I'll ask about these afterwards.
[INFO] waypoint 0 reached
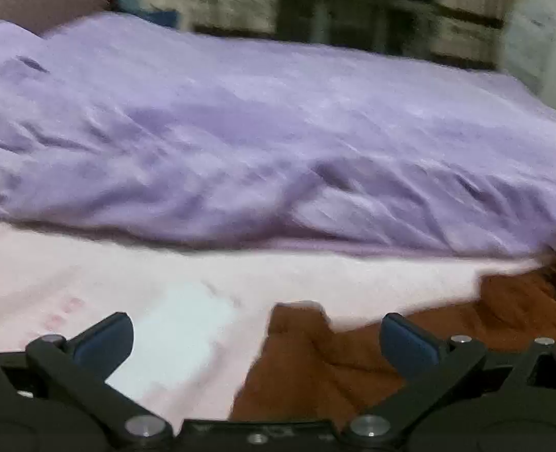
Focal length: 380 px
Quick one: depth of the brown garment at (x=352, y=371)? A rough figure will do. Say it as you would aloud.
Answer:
Twenty-seven centimetres.
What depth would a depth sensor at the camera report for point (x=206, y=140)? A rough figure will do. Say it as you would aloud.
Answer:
Fifty-two centimetres.
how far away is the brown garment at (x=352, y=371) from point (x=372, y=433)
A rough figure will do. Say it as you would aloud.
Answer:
Twenty-three centimetres.
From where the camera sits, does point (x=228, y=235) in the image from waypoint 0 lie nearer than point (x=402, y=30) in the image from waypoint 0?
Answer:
Yes.
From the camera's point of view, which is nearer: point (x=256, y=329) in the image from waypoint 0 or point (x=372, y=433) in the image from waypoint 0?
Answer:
Point (x=372, y=433) in the image from waypoint 0.
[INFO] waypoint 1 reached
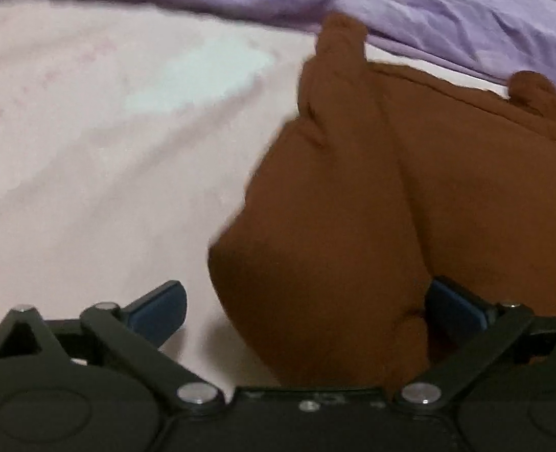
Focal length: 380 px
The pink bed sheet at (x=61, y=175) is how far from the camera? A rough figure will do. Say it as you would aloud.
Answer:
Twenty centimetres.
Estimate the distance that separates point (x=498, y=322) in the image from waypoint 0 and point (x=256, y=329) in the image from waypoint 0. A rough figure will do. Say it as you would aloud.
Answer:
Twenty-two centimetres.
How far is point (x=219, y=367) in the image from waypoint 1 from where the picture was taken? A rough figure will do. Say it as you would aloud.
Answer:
Fifteen centimetres.
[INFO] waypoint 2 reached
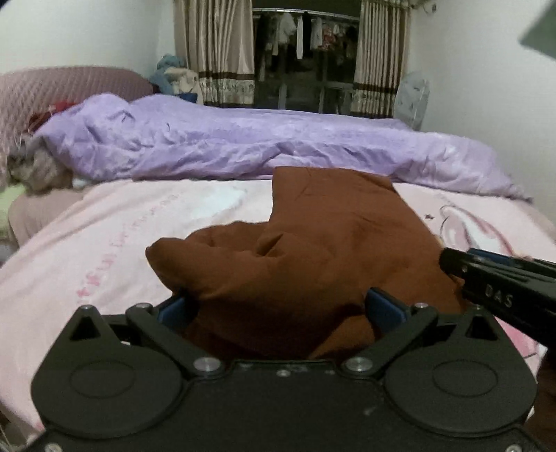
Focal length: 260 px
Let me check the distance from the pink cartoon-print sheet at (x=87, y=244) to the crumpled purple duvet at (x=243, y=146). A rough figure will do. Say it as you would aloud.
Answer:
Forty-eight centimetres.
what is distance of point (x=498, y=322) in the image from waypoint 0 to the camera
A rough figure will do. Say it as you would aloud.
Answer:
Twenty-nine centimetres.
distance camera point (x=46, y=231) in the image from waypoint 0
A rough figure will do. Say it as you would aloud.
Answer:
Forty-two centimetres.
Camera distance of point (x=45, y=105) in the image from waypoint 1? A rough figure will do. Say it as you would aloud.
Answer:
Twenty-four centimetres.
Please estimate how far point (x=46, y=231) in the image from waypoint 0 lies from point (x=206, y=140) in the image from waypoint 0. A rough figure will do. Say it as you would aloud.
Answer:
Twenty-five centimetres.
